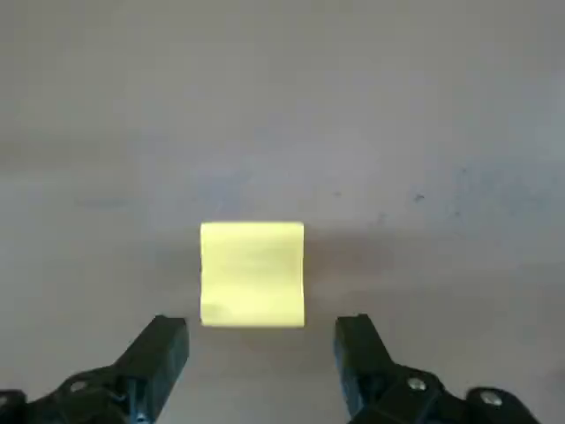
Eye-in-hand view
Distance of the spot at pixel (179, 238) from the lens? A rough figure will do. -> About 26cm
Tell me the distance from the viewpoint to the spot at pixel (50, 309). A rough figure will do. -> About 26cm
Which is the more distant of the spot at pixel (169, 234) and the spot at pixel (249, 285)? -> The spot at pixel (169, 234)
